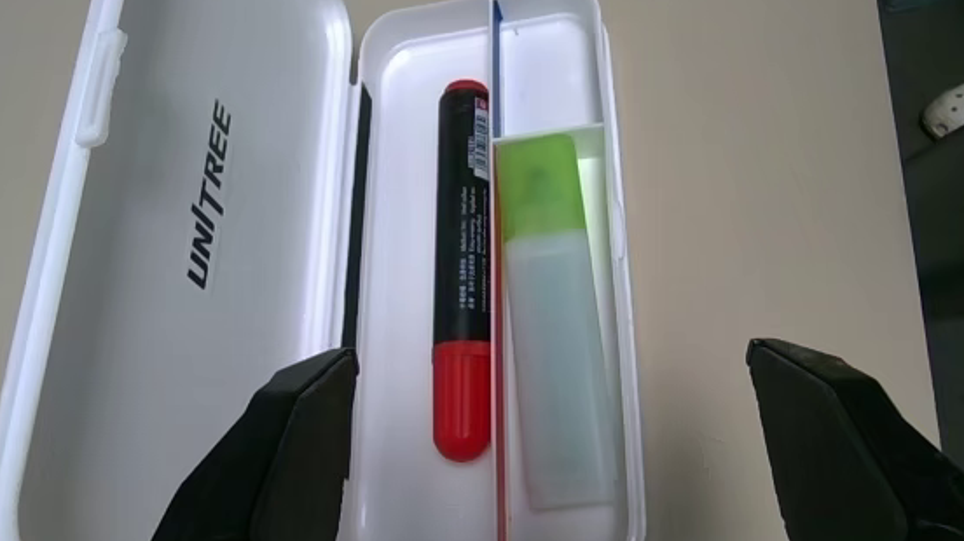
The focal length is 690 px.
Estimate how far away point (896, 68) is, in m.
1.058
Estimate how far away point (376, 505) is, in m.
0.195
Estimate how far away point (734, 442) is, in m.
0.186
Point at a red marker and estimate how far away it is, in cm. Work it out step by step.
Location: (460, 356)
Opposite edges: (435, 271), (489, 271)
Span in pixels = 489 - 435 = 54 px
True span ~ 1.6 cm
Distance from the camera = focal length * true span / span in pixels = 690 * 1.6 / 54 = 20.4 cm
